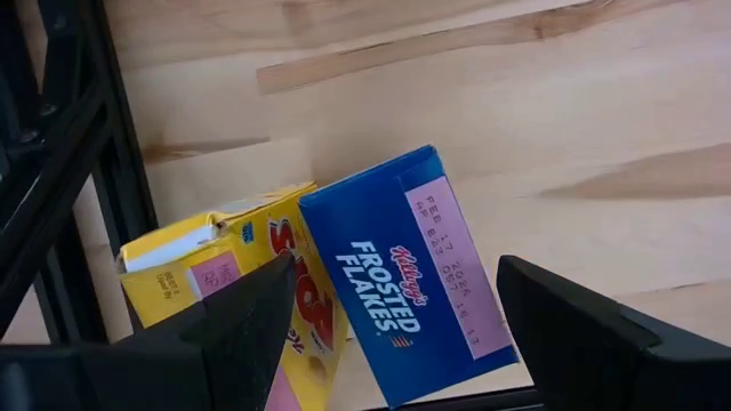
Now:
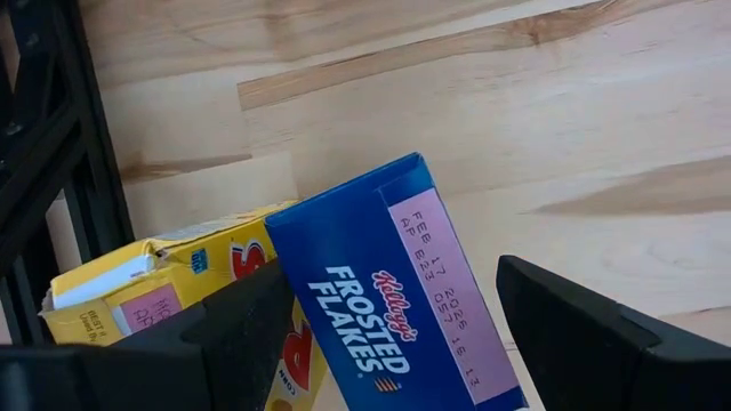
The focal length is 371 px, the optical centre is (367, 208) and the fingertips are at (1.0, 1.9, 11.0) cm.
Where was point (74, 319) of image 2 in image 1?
[150, 279]
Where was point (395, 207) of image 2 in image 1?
[411, 192]
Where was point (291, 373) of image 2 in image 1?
[320, 335]
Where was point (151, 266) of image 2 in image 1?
[214, 235]
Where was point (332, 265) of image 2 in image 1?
[357, 240]
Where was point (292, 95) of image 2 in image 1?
[310, 81]
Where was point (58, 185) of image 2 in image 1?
[89, 166]
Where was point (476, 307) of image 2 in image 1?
[478, 278]
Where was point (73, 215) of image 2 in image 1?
[100, 193]
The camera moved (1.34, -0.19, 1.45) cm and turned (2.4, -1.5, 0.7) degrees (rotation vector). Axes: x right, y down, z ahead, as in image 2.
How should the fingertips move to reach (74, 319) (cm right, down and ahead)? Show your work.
In image 1: (150, 279)
Lens distortion: small
With the camera's turn undone = (150, 279) rotated by (-2.4, 1.5, -0.7) degrees = (162, 297)
Disparity in x = 162 - 74 = 88 px
Pixels from centre = 162 - 367 = -205 px
Depth = (focal length · move right - pixels from centre · move ahead) / disparity = (371 · 1.34 - (-205) · 1.45) / 88 = (497.14 - (-297.25)) / 88 = 794.39 / 88 = 9.0 cm
Right of the camera = (x - centre x) · depth / focal length = (74 - 367) · 9.0 / 371 = -7.1 cm
Down from the camera = (y - centre y) · depth / focal length = (319 - 208) · 9.0 / 371 = 2.7 cm
From the fingertips = (right, down, depth) - fingertips = (-7.1, 2.7, 9.0) - (1.0, 1.9, 11.0) = (-8.1, 0.8, -2.0) cm
Is that point where the fingertips would close? no
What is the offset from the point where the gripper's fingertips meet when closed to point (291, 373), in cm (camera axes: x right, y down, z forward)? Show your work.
In image 1: (320, 335)
Lens distortion: small
With the camera's turn undone = (320, 335) rotated by (-2.4, 1.5, -0.7) degrees = (331, 353)
Disparity in x = 331 - 291 = 40 px
Pixels from centre = 331 - 367 = -36 px
Depth = (focal length · move right - pixels from centre · move ahead) / disparity = (371 · 1.34 - (-36) · 1.45) / 40 = (497.14 - (-52.2)) / 40 = 549.34 / 40 = 13.7 cm
Right of the camera = (x - centre x) · depth / focal length = (291 - 367) · 13.7 / 371 = -2.8 cm
Down from the camera = (y - centre y) · depth / focal length = (373 - 208) · 13.7 / 371 = 6.1 cm
From the fingertips = (right, down, depth) - fingertips = (-2.8, 6.1, 13.7) - (1.0, 1.9, 11.0) = (-3.8, 4.2, 2.7) cm
Is that point where the fingertips would close? no
